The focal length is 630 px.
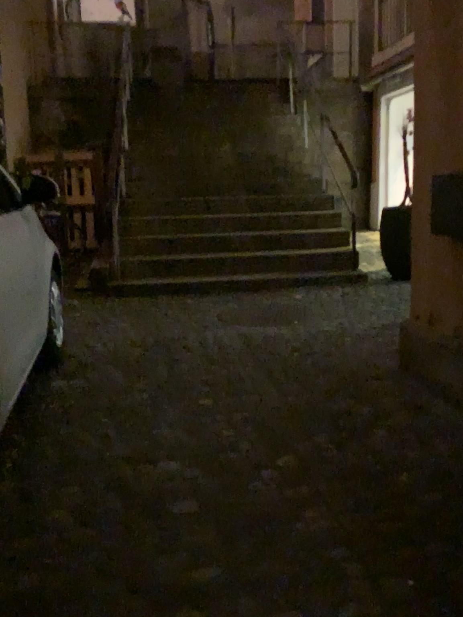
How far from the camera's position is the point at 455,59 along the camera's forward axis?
2.85 metres

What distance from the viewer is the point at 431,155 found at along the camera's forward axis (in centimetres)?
315

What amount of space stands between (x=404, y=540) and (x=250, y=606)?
1.85 ft

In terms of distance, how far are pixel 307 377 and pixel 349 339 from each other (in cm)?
70

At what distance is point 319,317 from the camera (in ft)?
14.8

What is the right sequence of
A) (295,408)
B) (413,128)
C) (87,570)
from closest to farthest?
(87,570)
(295,408)
(413,128)

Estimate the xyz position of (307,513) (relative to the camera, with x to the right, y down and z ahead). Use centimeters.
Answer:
(26, 71, 222)

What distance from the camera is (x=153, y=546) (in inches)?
81.7

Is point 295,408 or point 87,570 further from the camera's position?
point 295,408

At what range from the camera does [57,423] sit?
9.85 feet

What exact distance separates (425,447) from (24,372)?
71.6 inches

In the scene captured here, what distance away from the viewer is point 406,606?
1.79 m

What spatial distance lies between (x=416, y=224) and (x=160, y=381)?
161 cm

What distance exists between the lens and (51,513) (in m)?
2.28

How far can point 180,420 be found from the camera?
2973 mm

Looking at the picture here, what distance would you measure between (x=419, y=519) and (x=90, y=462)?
4.25 feet

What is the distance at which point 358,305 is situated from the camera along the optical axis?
478cm

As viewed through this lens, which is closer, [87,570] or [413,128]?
[87,570]

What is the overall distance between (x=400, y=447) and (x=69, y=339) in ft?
7.78

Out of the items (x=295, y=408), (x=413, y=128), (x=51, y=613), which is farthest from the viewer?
(x=413, y=128)

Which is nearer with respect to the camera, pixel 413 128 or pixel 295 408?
pixel 295 408

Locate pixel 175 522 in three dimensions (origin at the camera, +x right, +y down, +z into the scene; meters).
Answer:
(-0.19, 0.73, 2.20)

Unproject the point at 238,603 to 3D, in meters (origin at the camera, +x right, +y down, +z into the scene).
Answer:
(0.02, 0.83, 1.82)
